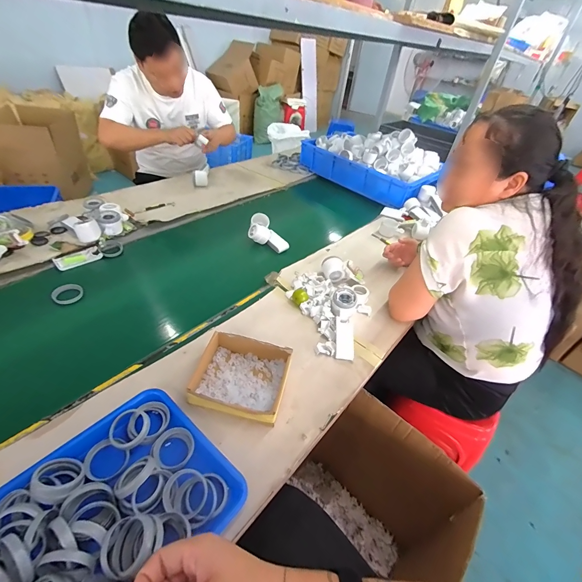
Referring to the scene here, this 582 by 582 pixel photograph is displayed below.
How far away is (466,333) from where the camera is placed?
0.736 m

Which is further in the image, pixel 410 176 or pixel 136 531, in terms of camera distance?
pixel 410 176

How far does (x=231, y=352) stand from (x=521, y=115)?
0.759 metres

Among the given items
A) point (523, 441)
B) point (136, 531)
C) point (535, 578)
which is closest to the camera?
point (136, 531)

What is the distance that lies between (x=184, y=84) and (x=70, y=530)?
65.81 inches

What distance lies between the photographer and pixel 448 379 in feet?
2.721

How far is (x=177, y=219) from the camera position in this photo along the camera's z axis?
3.469 ft

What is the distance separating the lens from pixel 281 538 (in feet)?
1.553

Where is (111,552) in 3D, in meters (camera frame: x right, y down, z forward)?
(-0.226, 0.329, 0.386)

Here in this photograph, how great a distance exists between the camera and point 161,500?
17.09 inches

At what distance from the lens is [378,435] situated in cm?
120.5

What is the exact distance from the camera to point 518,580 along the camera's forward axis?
114.2 centimetres

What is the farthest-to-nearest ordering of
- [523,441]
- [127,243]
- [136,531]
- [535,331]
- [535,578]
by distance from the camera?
1. [523,441]
2. [535,578]
3. [127,243]
4. [535,331]
5. [136,531]

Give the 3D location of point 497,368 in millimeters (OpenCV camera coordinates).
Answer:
(496, 186, 738)

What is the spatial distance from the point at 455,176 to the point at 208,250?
0.807m

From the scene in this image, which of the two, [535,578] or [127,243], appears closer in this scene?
[127,243]

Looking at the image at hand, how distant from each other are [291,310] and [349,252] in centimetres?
35.6

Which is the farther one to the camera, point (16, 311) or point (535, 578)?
point (535, 578)

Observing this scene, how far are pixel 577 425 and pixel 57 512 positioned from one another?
215.9 cm

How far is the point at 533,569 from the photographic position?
113.1 centimetres

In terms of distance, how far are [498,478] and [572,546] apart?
0.287 metres

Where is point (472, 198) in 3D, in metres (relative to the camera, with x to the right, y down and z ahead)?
(0.404, -0.206, 0.684)

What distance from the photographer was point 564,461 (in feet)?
4.746
